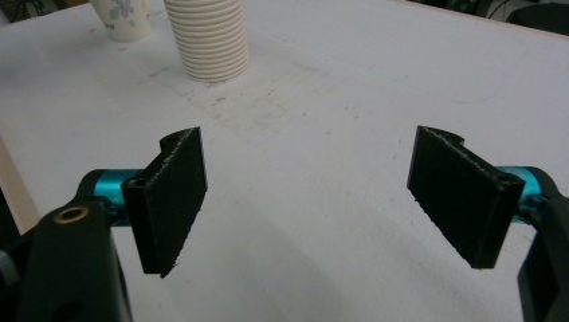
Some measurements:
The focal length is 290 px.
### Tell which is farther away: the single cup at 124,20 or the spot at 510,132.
the single cup at 124,20

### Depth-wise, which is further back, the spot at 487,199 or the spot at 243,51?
the spot at 243,51

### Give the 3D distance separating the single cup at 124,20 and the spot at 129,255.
around 31.9 centimeters

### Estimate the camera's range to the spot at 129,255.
around 17.0 centimeters

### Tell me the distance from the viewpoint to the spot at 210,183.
around 20.6 centimeters

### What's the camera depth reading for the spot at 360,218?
around 18.1 centimeters

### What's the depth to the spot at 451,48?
around 32.9 centimeters

